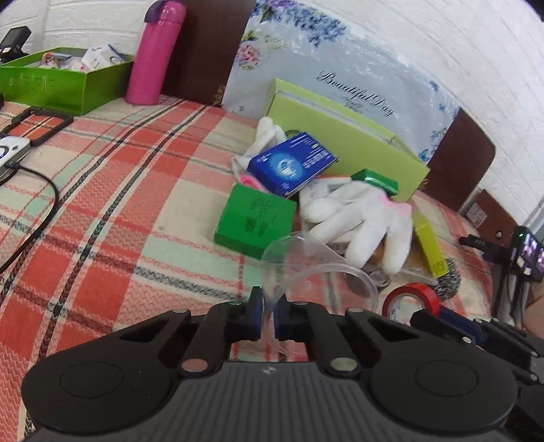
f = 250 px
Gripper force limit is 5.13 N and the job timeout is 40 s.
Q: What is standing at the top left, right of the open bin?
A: It is a tall pink bottle-shaped object.
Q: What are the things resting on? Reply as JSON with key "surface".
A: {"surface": "table with a speckled, reddish striped top"}
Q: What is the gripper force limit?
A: 5.13 N
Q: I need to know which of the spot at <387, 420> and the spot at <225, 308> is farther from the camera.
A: The spot at <225, 308>, by depth.
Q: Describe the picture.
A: A dark gripper reaches over a cluttered table with a clear cup between its fingers, in front of boxes, white gloves or cloth and other items.
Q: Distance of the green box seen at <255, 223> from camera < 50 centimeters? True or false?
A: True
